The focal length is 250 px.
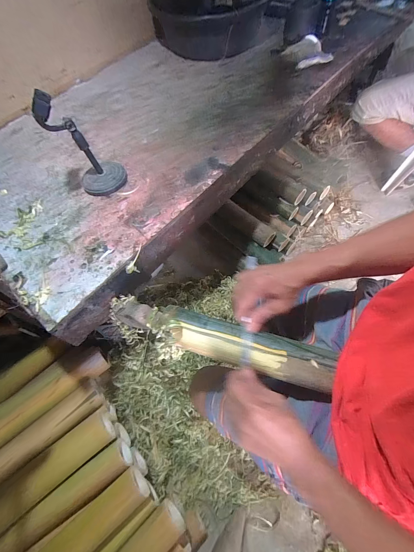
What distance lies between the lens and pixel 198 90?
83.2cm

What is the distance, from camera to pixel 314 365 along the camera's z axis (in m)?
0.380

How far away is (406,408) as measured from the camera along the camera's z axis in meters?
0.258

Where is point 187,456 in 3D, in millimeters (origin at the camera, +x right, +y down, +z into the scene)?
(-55, 506, 698)

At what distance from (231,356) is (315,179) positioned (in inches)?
39.58

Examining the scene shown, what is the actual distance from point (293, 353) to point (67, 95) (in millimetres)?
1038

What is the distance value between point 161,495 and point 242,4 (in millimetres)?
1551

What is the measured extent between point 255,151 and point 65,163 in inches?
20.31

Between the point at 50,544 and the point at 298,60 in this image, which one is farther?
the point at 298,60

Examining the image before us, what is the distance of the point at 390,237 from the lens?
0.367 metres

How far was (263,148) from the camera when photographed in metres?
0.709

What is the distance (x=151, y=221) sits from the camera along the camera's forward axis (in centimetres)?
54.4

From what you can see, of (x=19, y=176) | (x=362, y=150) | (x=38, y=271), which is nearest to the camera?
(x=38, y=271)

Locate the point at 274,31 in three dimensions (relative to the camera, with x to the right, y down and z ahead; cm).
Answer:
(29.3, -105.3, 107.4)

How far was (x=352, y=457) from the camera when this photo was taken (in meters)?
0.342

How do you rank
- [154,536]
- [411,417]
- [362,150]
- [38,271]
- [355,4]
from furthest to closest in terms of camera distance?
[362,150] > [355,4] > [154,536] > [38,271] > [411,417]

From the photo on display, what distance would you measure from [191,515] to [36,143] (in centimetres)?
112.4

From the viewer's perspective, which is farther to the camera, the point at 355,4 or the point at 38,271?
the point at 355,4

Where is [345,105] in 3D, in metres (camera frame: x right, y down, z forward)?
(0.943, -1.160, 1.694)

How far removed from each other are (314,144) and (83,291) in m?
1.417

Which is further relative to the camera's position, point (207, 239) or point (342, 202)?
point (342, 202)

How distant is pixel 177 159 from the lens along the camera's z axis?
64.9 cm

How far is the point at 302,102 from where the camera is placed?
29.91 inches
